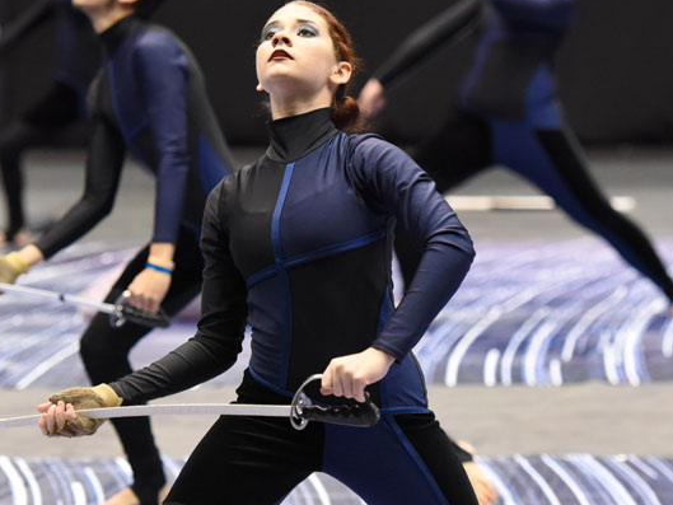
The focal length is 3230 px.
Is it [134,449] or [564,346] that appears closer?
[134,449]

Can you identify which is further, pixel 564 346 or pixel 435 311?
pixel 564 346

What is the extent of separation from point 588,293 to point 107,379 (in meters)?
7.46

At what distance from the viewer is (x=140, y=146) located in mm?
8841

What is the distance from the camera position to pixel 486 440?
10237 mm

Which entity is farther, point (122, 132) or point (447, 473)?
point (122, 132)

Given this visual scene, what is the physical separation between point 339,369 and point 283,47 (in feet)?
2.59

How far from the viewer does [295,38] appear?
228 inches

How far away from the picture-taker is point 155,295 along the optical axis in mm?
8199

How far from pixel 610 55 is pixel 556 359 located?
17.3 metres

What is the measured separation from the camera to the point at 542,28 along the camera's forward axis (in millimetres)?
12817

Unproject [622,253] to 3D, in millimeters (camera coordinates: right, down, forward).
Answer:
(1227, 5, 13856)

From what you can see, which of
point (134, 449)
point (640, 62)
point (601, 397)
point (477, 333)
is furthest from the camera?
point (640, 62)

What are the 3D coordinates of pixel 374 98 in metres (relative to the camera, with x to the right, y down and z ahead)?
(0.14, -0.57, 11.93)

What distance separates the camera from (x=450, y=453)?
575 cm

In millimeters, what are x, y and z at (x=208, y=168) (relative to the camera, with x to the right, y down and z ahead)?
(-351, -229, 8826)

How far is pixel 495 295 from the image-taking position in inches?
616

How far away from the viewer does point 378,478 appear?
5.68m

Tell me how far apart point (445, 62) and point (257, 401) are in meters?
24.1

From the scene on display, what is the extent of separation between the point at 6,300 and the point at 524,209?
785 cm

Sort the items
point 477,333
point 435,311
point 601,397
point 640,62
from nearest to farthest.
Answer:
point 435,311 < point 601,397 < point 477,333 < point 640,62

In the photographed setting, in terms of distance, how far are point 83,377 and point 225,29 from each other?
59.0 feet

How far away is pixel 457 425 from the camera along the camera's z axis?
1065cm
